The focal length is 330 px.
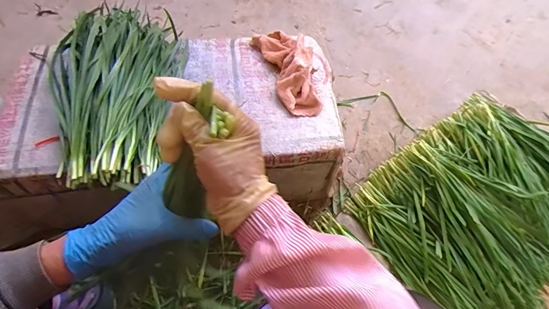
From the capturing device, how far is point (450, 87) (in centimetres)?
107.8

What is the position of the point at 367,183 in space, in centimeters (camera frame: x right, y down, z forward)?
(24.3, 7.6, 85.1)

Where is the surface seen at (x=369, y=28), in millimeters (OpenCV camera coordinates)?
(354, -470, 1222)

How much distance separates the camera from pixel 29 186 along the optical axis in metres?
0.570

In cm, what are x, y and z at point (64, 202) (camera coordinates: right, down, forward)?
(-40.0, 9.1, 62.2)

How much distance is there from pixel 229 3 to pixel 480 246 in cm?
111.1

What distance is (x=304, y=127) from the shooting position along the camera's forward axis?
25.78 inches

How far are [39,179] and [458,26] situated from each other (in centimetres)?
141.6

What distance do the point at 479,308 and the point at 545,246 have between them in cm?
23.8

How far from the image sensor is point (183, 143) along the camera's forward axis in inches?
11.40

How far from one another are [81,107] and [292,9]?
92.0 cm

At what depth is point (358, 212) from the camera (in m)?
0.820

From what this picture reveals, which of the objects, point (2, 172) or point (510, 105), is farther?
point (510, 105)

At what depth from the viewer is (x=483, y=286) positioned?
731 mm

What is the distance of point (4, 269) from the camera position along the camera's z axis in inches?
11.17

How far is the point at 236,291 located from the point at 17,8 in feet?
4.164

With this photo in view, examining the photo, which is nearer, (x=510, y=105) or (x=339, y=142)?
(x=339, y=142)

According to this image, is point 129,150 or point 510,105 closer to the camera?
point 129,150

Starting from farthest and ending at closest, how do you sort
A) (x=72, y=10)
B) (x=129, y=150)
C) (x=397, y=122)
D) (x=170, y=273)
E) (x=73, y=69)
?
(x=72, y=10), (x=397, y=122), (x=170, y=273), (x=73, y=69), (x=129, y=150)

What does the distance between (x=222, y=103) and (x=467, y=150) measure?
0.778 m

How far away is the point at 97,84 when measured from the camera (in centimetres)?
57.7

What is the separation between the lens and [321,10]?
1.251 m

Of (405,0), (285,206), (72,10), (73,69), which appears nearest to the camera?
(285,206)
